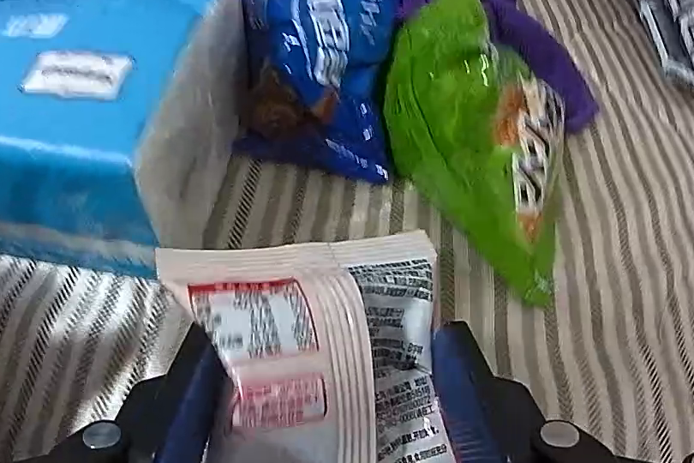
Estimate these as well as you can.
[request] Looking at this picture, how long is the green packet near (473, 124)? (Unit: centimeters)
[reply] 7.6 centimetres
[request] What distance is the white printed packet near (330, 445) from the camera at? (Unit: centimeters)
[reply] 10.2 centimetres
